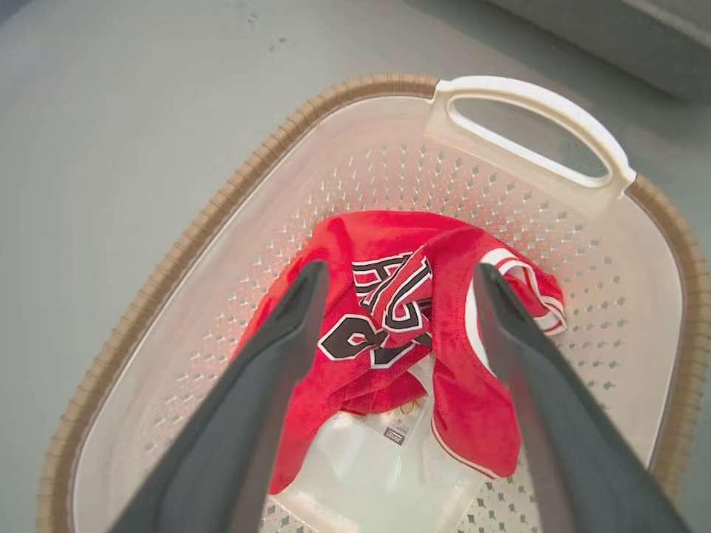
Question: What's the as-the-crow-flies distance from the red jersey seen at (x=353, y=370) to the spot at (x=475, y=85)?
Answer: My estimate is 195 mm.

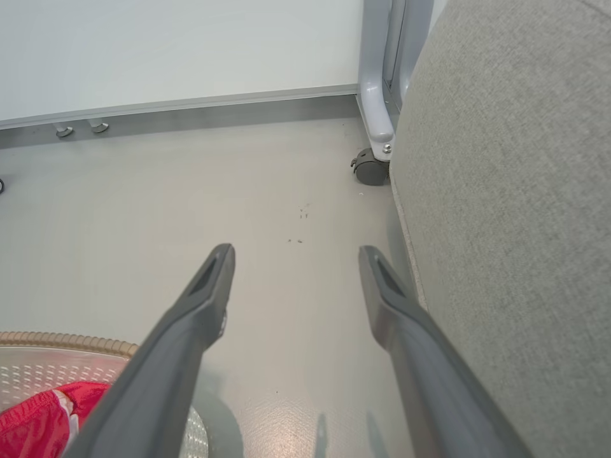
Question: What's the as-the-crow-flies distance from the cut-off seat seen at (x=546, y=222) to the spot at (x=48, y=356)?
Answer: My estimate is 387 mm.

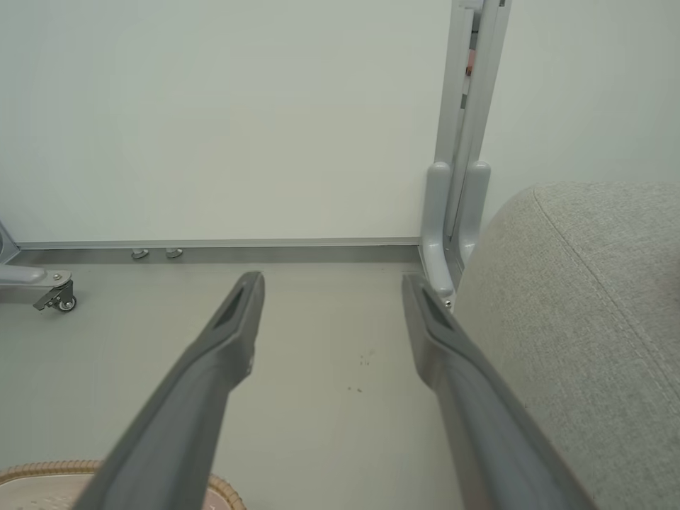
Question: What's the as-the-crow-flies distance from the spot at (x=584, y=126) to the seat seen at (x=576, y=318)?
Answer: My estimate is 480 mm.

